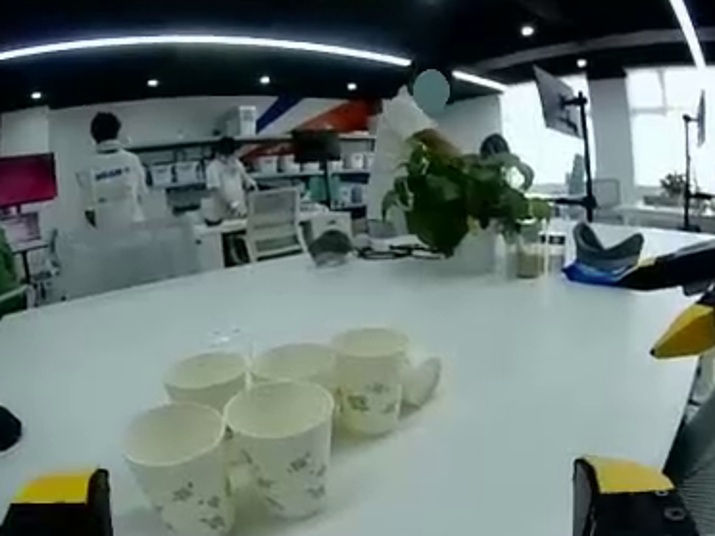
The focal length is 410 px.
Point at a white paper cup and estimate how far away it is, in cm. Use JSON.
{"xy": [371, 400], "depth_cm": 33.6}
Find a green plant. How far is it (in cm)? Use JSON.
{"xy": [448, 194], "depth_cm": 83.2}
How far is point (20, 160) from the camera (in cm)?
212.2
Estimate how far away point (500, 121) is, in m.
5.752
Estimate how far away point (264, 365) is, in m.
0.336
